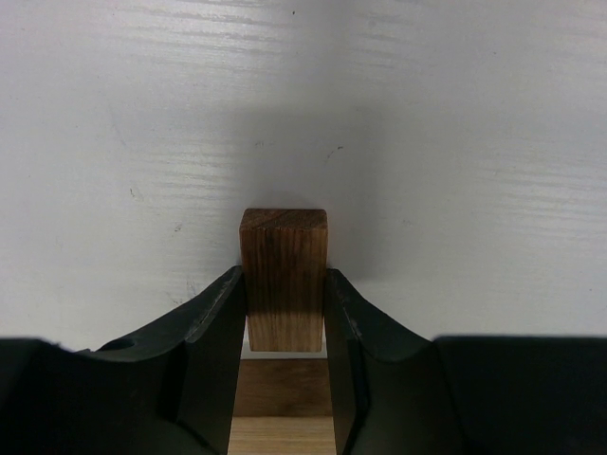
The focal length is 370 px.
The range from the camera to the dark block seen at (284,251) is 4.9 inches.
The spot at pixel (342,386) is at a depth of 3.4 inches.
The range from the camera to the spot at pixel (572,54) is 4.2 inches.
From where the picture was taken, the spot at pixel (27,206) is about 5.3 inches away.
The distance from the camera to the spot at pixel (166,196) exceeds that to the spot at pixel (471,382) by 4.0 inches.
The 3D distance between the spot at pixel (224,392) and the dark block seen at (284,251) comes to 1.9 inches.
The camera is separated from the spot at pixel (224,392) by 4.1 inches.
